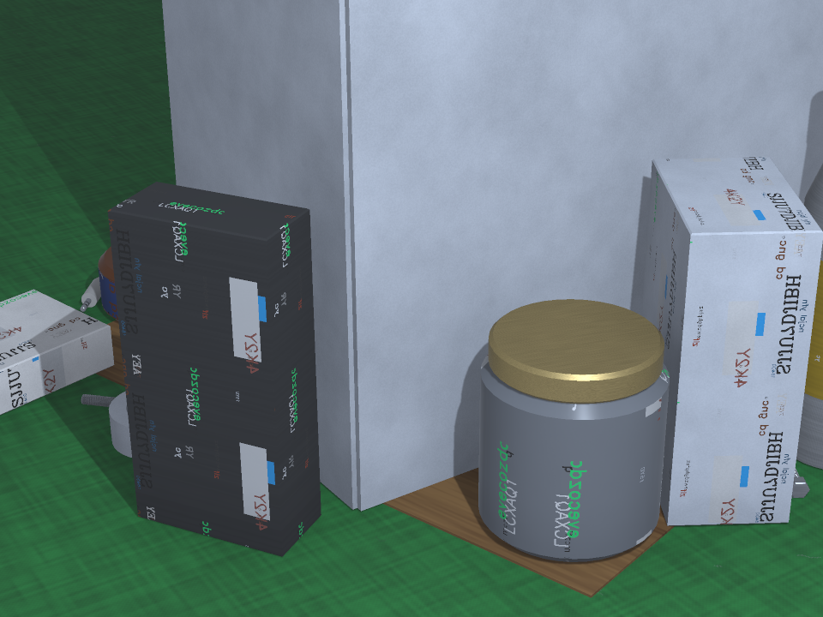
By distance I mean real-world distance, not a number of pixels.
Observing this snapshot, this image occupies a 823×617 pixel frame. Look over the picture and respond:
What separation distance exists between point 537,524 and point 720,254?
0.493ft

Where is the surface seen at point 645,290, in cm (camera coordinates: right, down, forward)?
(12.2, -0.9, 79.8)

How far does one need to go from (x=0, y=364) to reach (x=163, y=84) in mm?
597

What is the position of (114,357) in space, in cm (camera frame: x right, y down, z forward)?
(-17.7, 2.9, 91.9)

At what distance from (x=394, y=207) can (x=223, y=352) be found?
0.103 meters

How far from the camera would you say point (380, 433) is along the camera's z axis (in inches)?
29.81

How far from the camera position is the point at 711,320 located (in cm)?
70.6

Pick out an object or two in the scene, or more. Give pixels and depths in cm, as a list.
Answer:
- box (219,362): 70.3 cm
- jar (572,429): 69.1 cm

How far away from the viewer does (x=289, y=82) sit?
2.340 feet

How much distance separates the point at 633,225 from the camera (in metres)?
0.806

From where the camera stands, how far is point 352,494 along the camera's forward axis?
30.19 inches

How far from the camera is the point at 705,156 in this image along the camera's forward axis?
32.17 inches

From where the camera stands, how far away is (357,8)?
0.660m

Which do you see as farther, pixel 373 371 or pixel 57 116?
pixel 57 116

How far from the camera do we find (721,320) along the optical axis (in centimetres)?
70.6

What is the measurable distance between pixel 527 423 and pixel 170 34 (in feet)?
0.948

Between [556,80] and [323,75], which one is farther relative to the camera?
[556,80]
